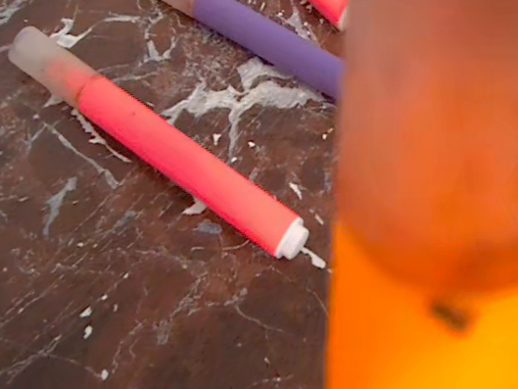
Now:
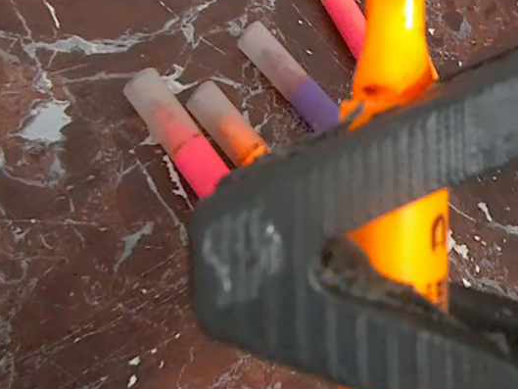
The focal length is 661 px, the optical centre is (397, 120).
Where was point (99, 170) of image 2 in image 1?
[5, 145]
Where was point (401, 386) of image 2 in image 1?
moved
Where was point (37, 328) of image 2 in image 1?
out of view
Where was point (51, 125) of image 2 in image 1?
out of view
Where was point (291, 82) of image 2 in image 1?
out of view
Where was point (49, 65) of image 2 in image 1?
out of view
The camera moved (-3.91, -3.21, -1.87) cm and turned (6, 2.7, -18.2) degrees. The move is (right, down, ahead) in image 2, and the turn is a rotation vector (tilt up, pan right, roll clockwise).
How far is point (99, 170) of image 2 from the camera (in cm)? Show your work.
Same point in image 1: (5, 145)
Lens distortion: small
With the camera's turn undone = (5, 145) rotated by (-6, -2.7, 18.2) degrees = (-36, 82)
Parallax in x = -36 - 99 = -135 px
Pixels from centre = -36 - 397 = -433 px
Depth = (focal length * move right - pixels from centre * move ahead) / parallax = (661 * (-3.91) - (-433) * (-1.87)) / (-135) = (-2584.51 - 809.71) / (-135) = -3394.22 / (-135) = 25.1 cm
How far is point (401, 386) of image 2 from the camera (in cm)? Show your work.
Same point in image 1: it moved, so can't triangulate
Depth ~ 7.9 cm
